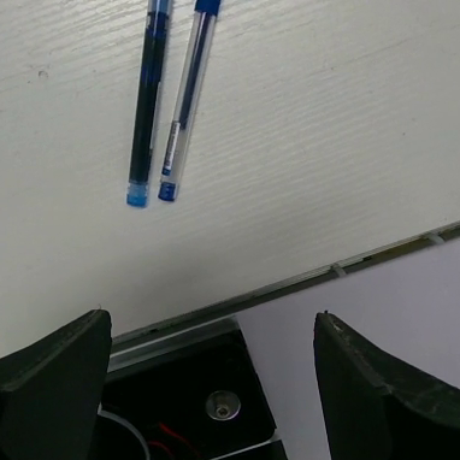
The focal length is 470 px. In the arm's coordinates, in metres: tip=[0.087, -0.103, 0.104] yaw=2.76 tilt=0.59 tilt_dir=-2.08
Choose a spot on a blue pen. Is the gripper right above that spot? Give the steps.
Blue pen: pixel (196, 48)
Where the gripper would land: (202, 246)
Offset right in the picture ≈ -0.001 m
Offset up in the picture ≈ 0.091 m
Picture right, in the arm's axes = (cos(yaw), sin(yaw)) = (cos(2.76), sin(2.76)) = (-0.928, 0.372)
Picture up, in the arm's axes = (-sin(yaw), cos(yaw)) = (-0.372, -0.928)
Move = offset right × picture right + offset up × picture up = -0.001 × (-0.928, 0.372) + 0.091 × (-0.372, -0.928) = (-0.033, -0.085) m
Target = tip + move = (0.087, -0.103) + (-0.033, -0.085) = (0.054, -0.188) m
Distance to move = √((-0.033)² + (-0.085)²) = 0.091 m
Lined up (within 0.02 m)? 0.091 ≥ 0.02, so no
